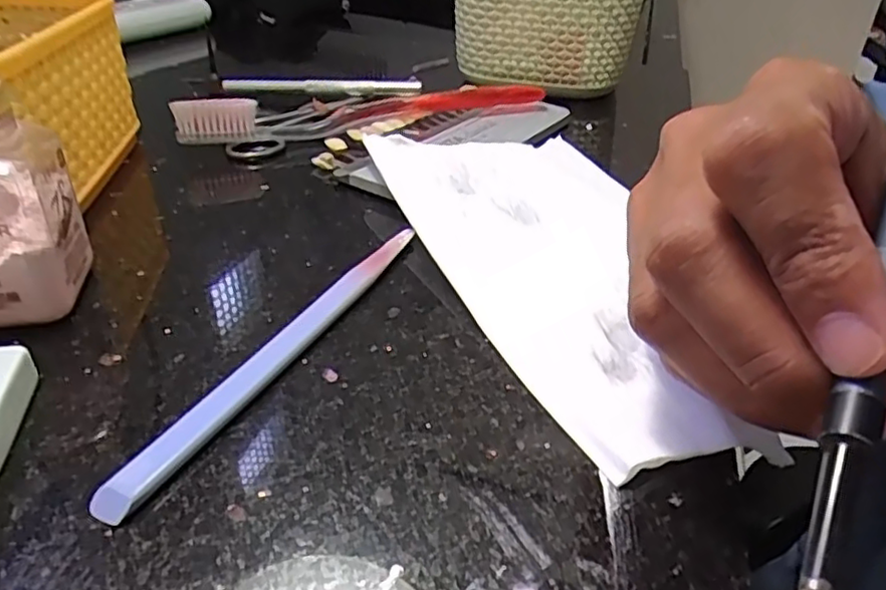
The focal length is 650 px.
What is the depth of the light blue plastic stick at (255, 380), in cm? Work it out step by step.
Edges: (94, 519), (414, 232)
Actual span: about 12.4 cm
Apparent span = sqrt((414 - 94)^2 + (519 - 232)^2) = 430 px
Depth = focal length * actual span / apparent span = 650 * 12.4 / 430 = 18.7 cm
